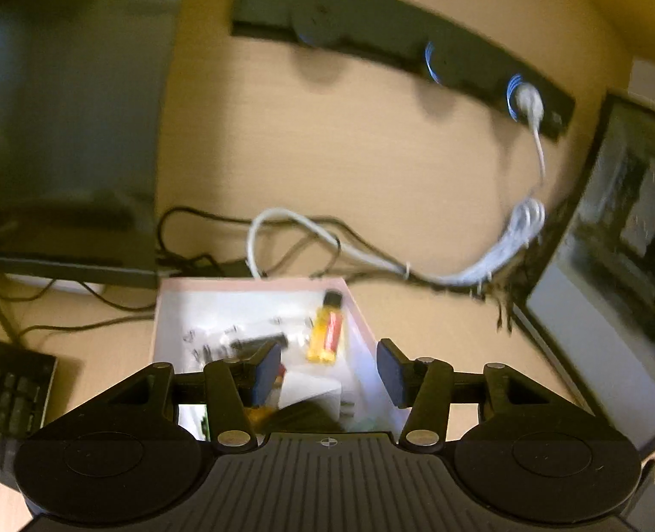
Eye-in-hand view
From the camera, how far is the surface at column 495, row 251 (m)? 0.474 m
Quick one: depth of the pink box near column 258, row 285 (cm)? 32.2 cm
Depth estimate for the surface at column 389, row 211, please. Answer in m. 0.428 m
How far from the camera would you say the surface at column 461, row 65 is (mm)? 300 mm
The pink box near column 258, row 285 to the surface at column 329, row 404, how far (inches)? 5.4 in
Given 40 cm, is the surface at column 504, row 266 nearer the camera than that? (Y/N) N
